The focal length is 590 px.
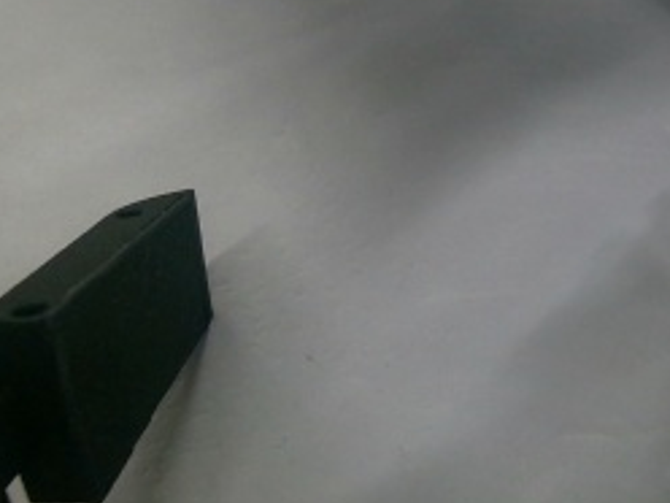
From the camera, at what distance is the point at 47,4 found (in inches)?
5.42

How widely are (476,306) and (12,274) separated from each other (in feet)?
0.267

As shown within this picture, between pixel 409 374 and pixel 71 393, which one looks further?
pixel 409 374

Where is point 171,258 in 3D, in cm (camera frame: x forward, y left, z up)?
(8.6, 2.2, -0.1)

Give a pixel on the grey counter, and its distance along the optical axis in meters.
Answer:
(417, 104), 0.118 meters

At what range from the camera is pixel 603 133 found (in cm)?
11.1

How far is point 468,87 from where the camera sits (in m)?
0.118

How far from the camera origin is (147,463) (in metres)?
0.095

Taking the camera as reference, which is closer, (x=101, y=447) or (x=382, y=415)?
(x=101, y=447)

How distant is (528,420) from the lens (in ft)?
0.298

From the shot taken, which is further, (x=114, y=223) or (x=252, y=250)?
(x=252, y=250)

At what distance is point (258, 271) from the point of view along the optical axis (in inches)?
4.19

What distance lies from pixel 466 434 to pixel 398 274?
0.096ft

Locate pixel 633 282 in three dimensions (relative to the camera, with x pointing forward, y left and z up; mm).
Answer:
(98, -53, -6)

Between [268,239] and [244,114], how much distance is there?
0.028 meters

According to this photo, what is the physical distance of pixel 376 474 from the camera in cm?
9.0

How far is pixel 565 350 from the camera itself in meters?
0.095

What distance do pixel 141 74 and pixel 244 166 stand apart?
0.106 ft
